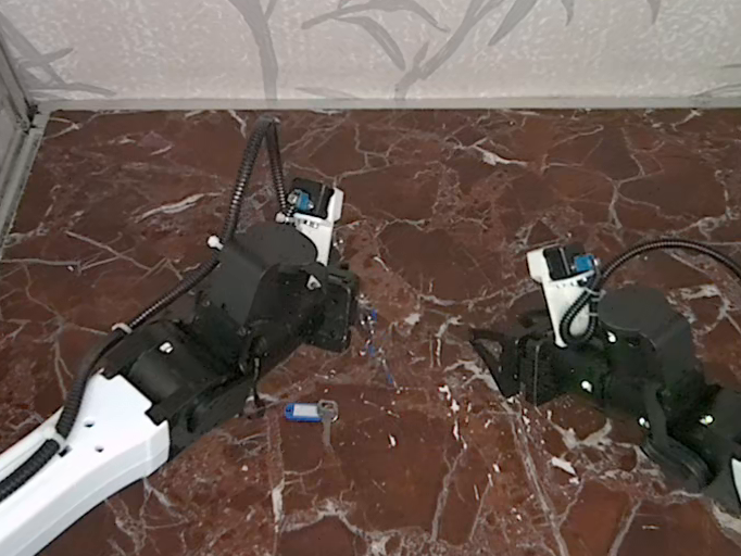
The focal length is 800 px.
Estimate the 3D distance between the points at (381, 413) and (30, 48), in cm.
74.9
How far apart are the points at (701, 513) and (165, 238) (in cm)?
72.8
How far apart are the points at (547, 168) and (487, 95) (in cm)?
17.6
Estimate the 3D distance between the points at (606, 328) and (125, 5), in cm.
82.6
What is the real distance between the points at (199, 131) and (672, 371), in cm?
80.8
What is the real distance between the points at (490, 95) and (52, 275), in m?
0.699
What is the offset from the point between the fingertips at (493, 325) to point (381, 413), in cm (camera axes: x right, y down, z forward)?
-11.5, 11.9, 9.4
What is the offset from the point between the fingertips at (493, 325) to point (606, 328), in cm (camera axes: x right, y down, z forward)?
6.3, -3.2, -18.4
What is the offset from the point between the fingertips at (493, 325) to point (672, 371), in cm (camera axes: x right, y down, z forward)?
11.0, 0.0, -20.0
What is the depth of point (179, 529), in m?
0.841
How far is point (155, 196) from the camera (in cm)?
113.4
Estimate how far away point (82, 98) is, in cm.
127.8
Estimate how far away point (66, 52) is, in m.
1.204
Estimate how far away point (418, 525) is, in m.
0.847
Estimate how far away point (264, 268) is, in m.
0.557
